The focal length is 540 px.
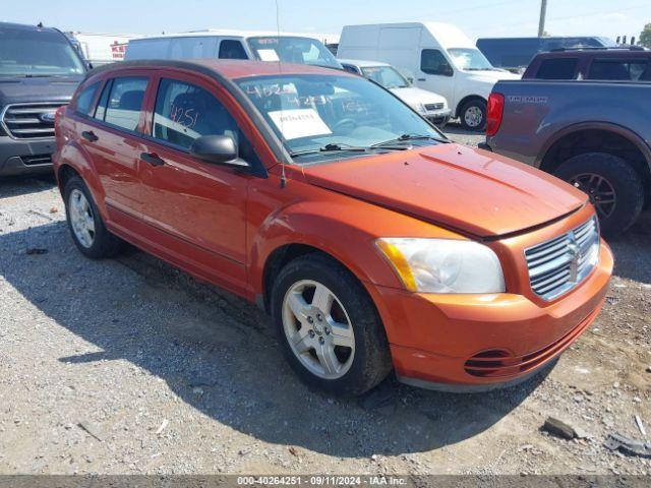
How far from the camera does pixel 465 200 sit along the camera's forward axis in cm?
276

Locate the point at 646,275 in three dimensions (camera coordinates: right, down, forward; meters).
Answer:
(2.73, 0.26, 4.55)

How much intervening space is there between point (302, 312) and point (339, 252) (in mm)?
490

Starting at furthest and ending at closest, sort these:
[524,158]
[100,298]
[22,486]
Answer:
1. [524,158]
2. [100,298]
3. [22,486]

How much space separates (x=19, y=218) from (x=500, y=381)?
5.77 metres

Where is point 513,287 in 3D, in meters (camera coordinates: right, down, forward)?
(0.87, 0.20, 2.49)

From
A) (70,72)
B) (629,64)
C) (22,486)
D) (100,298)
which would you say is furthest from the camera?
(70,72)

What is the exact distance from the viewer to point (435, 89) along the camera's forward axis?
13586 millimetres

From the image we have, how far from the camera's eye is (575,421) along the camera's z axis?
2.78m

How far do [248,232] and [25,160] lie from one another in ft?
18.5

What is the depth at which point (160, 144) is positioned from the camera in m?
3.78

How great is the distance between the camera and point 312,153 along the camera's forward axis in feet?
10.6

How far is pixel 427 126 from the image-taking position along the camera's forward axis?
4.17 meters

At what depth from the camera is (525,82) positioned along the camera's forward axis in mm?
5504

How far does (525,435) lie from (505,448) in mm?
163

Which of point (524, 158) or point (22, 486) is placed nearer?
point (22, 486)

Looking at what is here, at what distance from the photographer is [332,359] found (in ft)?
9.45

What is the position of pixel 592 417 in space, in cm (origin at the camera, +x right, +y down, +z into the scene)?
(140, 91, 280)

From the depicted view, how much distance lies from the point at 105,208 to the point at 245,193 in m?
1.95

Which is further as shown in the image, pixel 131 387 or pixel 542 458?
pixel 131 387

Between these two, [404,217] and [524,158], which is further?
[524,158]

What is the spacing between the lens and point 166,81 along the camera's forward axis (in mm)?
3844

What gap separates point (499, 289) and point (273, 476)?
135 centimetres
